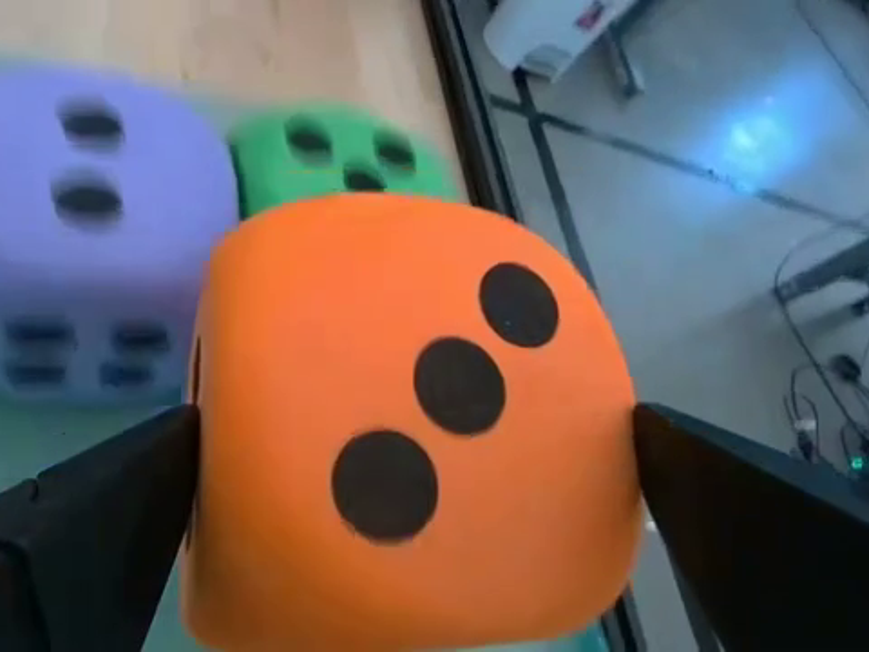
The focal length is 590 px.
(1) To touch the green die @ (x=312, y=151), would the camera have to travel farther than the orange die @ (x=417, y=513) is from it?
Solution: yes
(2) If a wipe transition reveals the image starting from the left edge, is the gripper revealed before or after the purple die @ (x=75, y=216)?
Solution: after
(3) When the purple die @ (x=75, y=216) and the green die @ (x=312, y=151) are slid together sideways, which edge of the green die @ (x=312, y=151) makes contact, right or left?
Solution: left
